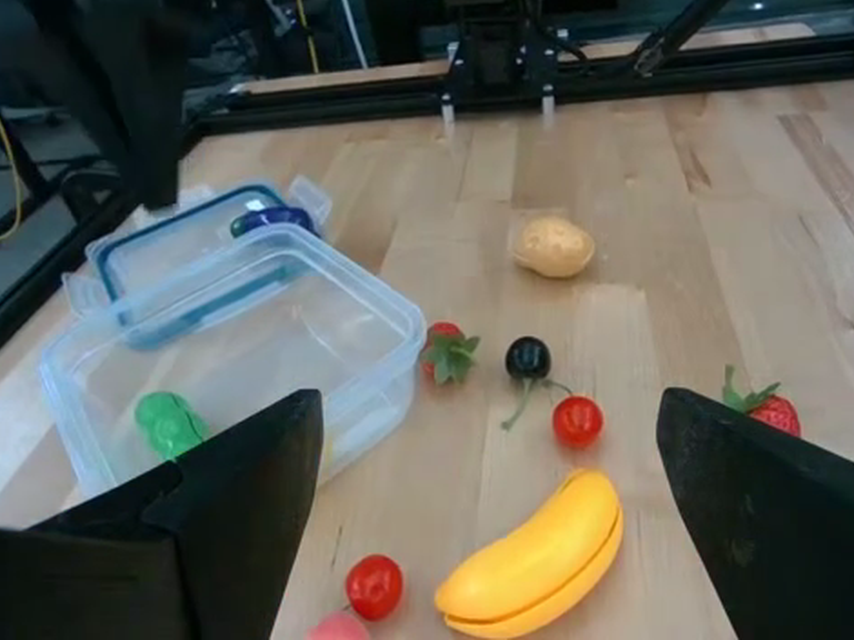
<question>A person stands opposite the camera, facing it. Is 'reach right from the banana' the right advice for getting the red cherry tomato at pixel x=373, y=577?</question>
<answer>yes</answer>
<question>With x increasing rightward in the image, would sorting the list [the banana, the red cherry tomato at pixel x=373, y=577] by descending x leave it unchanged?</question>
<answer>yes</answer>
